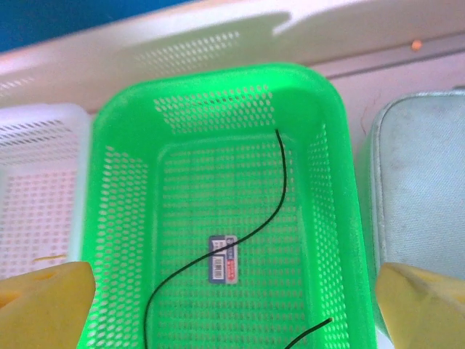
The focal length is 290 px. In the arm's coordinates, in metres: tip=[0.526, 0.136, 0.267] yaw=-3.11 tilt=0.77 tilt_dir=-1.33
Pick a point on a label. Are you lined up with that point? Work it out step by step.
Label: pixel (223, 268)
Where the gripper would land if lowered straight down: (275, 263)
Gap right in the picture: about -0.061 m
Gap up in the picture: about -0.007 m
Picture right, in the arm's axes = (cos(yaw), sin(yaw)) = (cos(-3.11), sin(-3.11)) = (-1.000, -0.032)
Picture up, in the arm's axes = (-sin(yaw), cos(yaw)) = (0.032, -1.000)
Move = gap right * picture right + gap up * picture up = -0.061 * (-1.000, -0.032) + (-0.007) * (0.032, -1.000) = (0.061, 0.009) m
Target = tip + move = (0.526, 0.136) + (0.061, 0.009) = (0.587, 0.145) m
Distance to move = sqrt(0.061^2 + 0.009^2) = 0.062 m
Lined up (within 0.02 m)? 0.062 >= 0.02, so no
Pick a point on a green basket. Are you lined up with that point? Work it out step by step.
Green basket: pixel (186, 166)
Where the gripper would land if lowered straight down: (275, 263)
Gap right in the picture: about -0.112 m
Gap up in the picture: about 0.120 m
Picture right, in the arm's axes = (cos(yaw), sin(yaw)) = (cos(-3.11), sin(-3.11)) = (-1.000, -0.032)
Picture up, in the arm's axes = (-sin(yaw), cos(yaw)) = (0.032, -1.000)
Move = gap right * picture right + gap up * picture up = -0.112 * (-1.000, -0.032) + 0.120 * (0.032, -1.000) = (0.116, -0.116) m
Target = tip + move = (0.526, 0.136) + (0.116, -0.116) = (0.642, 0.020) m
Distance to move = sqrt(0.116^2 + (-0.116)^2) = 0.164 m
Lined up (within 0.02 m)? 0.164 >= 0.02, so no
